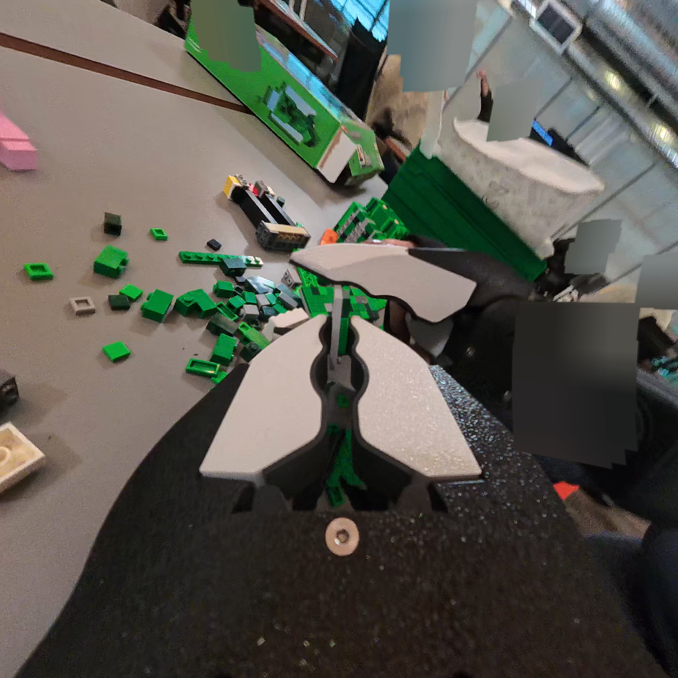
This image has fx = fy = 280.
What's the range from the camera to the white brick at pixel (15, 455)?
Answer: 96 mm.
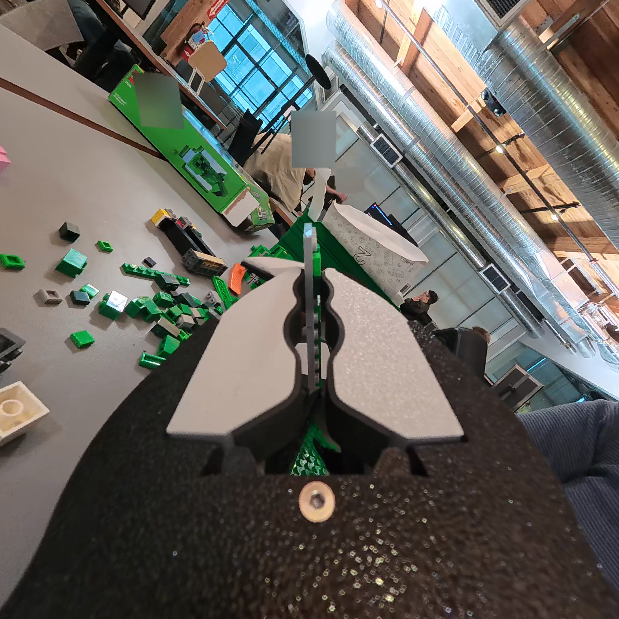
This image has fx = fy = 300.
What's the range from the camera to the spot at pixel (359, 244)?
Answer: 559 mm.
